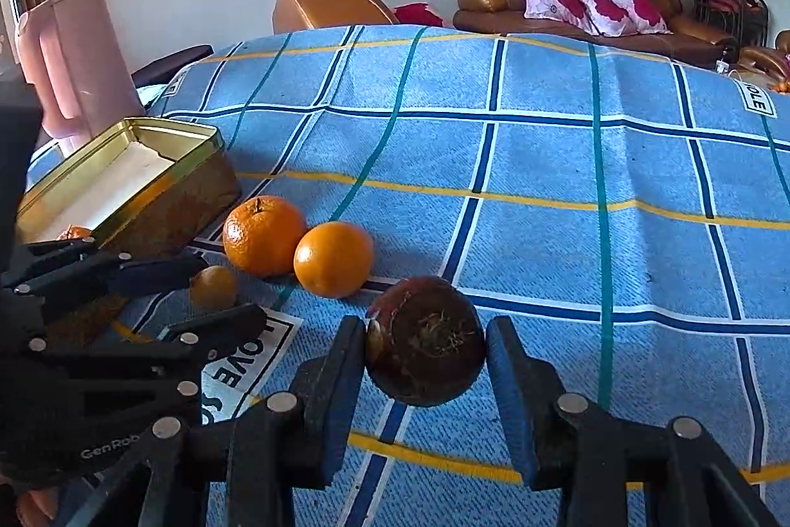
Prompt: To touch the dark brown rough-skinned round fruit near (423, 343), would the camera have to travel farther than the orange near (334, 257) is from it?
A: yes
B: no
Response: B: no

Prompt: Were the two exactly the same model, which would appear bigger in this gripper's view, the orange near (334, 257) or the dark brown rough-skinned round fruit near (423, 343)?
A: the dark brown rough-skinned round fruit
B: the orange
Response: A: the dark brown rough-skinned round fruit

Prompt: Suppose the photo is turned upside down. Does the orange near (334, 257) end up nearer the top than the dark brown rough-skinned round fruit near (423, 343)?
A: yes
B: no
Response: B: no

